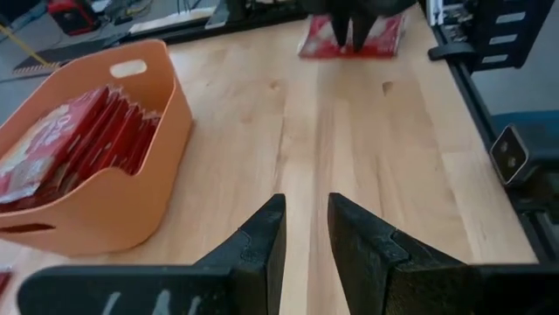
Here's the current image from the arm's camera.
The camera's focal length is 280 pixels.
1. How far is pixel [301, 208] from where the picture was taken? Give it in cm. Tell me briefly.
Estimated at 30.4 cm.
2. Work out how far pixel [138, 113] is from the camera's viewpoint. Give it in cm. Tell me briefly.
39.2 cm or so.
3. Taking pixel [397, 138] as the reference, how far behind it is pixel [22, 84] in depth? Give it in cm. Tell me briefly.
Estimated 256.5 cm.
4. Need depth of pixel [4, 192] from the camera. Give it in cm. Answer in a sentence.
I'd estimate 25.2 cm.
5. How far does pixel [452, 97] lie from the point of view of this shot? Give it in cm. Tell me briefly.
Depth: 35.6 cm.
